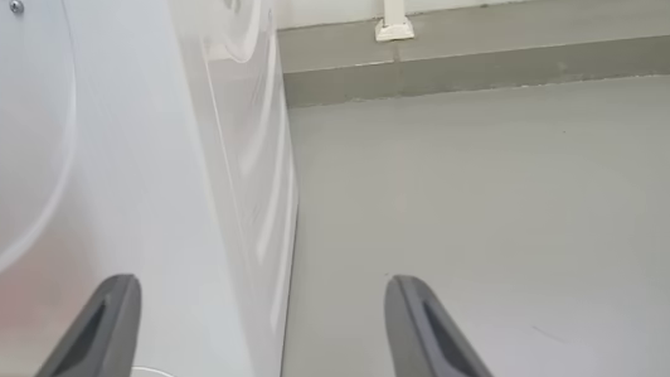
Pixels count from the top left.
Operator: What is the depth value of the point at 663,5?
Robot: 136.4 cm
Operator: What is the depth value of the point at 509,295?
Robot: 78.2 cm
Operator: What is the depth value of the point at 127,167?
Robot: 41.5 cm
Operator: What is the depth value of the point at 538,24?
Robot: 134.9 cm
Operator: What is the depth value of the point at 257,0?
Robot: 68.0 cm
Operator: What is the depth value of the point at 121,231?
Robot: 44.3 cm
